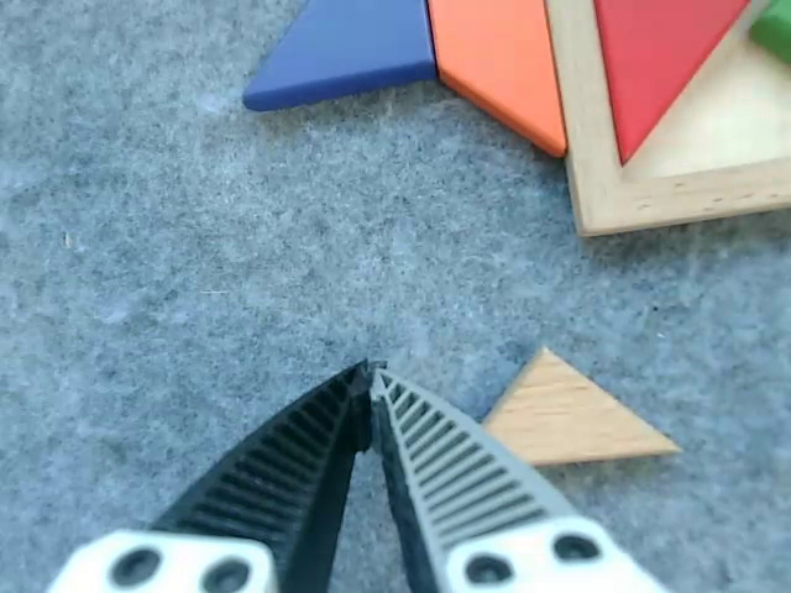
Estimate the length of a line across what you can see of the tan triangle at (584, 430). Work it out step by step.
Physical size ≈ 1.7 cm
Endpoints: (561, 462), (610, 396)
Size in the image = √((610 − 561)² + (462 − 396)²) = 82 px
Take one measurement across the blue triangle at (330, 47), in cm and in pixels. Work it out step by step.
Physical size ≈ 3.8 cm
Endpoints: (263, 61), (429, 28)
Size in the image = √((429 − 263)² + (61 − 28)²) = 169 px
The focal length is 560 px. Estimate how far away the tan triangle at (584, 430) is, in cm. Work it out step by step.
Distance from the camera = focal length × physical size / size in the image = 560 × 1.7 / 82 = 11.6 cm
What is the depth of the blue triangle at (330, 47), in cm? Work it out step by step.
Distance from the camera = focal length × physical size / size in the image = 560 × 3.8 / 169 = 12.6 cm
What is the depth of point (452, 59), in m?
0.12
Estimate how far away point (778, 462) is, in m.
0.12
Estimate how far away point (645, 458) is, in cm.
11.9
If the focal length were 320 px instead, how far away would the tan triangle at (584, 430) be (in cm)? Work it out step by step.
Distance from the camera = focal length × physical size / size in the image = 320 × 1.7 / 82 = 6.6 cm
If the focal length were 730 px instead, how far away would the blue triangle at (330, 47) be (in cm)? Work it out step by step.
Distance from the camera = focal length × physical size / size in the image = 730 × 3.8 / 169 = 16.4 cm
